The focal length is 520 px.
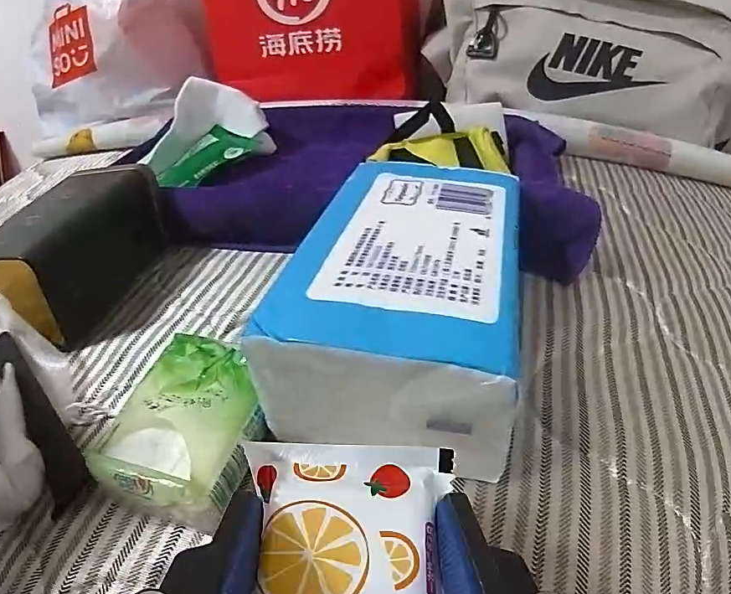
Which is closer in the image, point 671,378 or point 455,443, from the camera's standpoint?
point 455,443

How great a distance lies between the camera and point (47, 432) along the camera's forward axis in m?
0.177

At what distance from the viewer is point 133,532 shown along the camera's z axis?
0.535 feet

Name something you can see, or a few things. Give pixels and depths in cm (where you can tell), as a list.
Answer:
- opened green tissue pack (213, 138): 42.8 cm
- large blue tissue pack (405, 289): 17.2 cm
- grey Nike bag (590, 54): 42.9 cm
- striped bedcover (717, 433): 18.5 cm
- purple cloth (272, 181)
- small green tissue pack (182, 426): 17.3 cm

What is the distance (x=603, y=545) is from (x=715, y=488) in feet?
0.203

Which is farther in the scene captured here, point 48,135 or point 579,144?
point 48,135

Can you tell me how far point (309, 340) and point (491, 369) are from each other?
0.180ft

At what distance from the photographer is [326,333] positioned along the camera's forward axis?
0.516ft

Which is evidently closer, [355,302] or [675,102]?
[355,302]

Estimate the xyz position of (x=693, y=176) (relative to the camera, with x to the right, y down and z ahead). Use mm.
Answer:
(318, -130, 422)

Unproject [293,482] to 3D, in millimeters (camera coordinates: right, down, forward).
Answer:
(-17, 44, 118)

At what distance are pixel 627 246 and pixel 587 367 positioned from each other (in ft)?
0.444

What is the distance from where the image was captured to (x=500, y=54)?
0.462 metres

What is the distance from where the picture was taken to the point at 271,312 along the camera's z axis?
168 mm

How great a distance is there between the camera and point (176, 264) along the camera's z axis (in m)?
0.320

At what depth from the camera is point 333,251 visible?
7.68 inches

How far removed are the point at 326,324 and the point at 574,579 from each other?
0.388 feet

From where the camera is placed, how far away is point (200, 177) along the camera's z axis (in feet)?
1.286
